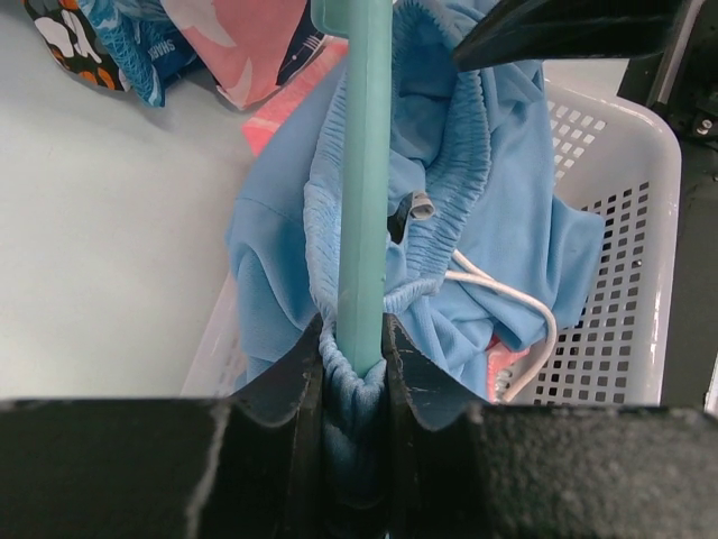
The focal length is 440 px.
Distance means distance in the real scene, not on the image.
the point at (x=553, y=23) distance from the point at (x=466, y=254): 0.166 metres
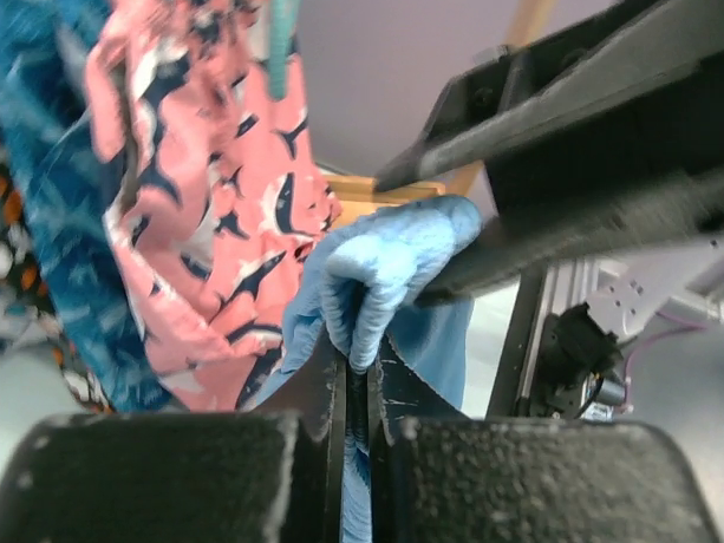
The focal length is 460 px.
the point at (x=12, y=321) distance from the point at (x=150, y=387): 0.183 metres
